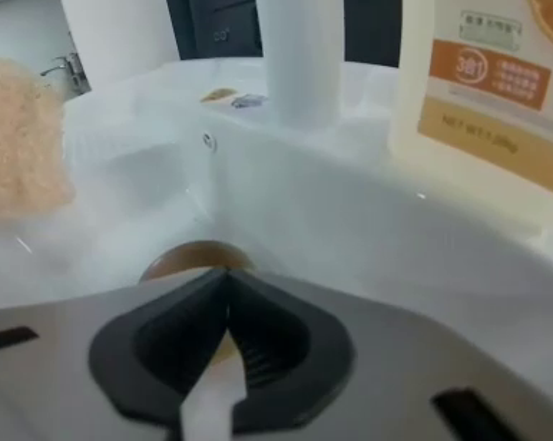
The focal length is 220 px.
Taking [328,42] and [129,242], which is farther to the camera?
[129,242]

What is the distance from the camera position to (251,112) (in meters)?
0.168

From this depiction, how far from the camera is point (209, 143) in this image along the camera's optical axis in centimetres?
20.6

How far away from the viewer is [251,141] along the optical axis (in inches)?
6.30

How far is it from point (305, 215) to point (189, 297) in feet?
0.317

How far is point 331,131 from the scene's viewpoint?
0.432ft

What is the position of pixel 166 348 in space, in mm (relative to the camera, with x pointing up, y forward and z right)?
(-51, 74, -39)

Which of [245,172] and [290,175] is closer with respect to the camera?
[290,175]

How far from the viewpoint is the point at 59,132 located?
8.1 centimetres

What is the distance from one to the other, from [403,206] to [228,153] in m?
0.149

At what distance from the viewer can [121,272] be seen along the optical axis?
229 millimetres

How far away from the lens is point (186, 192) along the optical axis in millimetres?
290

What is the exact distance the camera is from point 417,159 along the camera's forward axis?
0.089 meters

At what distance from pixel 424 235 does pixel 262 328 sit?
85mm

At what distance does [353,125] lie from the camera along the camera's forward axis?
131mm

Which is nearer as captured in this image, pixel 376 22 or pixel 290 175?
pixel 290 175

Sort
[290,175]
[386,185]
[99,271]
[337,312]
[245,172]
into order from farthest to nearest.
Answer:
[99,271], [245,172], [290,175], [386,185], [337,312]

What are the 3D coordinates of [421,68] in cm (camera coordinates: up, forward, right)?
(5.3, 6.4, 5.9)

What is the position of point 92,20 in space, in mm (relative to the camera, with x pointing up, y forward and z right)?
(397, 217, -371)

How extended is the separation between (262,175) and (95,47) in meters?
0.491

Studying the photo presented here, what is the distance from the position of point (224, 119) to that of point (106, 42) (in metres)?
0.428

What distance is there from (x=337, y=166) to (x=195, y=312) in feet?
0.330

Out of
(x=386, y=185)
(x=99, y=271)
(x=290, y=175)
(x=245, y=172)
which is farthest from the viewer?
(x=99, y=271)
